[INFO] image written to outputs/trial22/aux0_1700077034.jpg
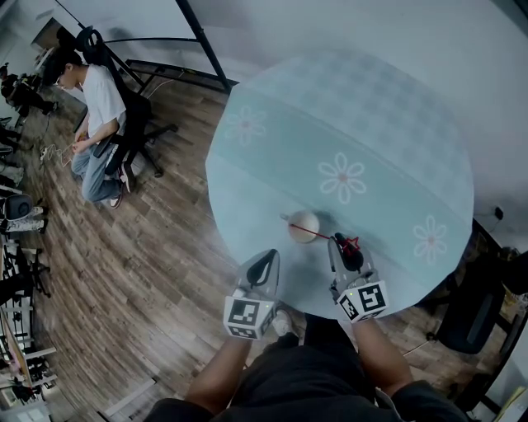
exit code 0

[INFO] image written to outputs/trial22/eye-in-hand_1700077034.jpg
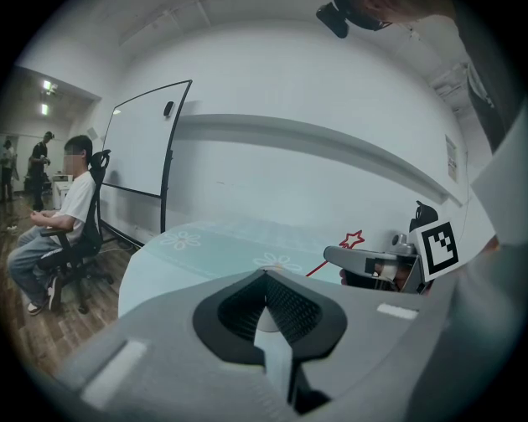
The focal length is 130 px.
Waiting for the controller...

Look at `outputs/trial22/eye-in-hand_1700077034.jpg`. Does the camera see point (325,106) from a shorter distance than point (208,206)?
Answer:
Yep.
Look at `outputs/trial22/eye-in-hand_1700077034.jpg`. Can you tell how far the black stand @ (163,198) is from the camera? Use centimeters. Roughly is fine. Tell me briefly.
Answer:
Seen from the camera, the black stand @ (163,198) lies at a depth of 73cm.
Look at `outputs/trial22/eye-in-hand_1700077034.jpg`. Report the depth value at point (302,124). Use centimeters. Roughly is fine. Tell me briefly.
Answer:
The estimated depth of point (302,124) from the camera is 76cm.
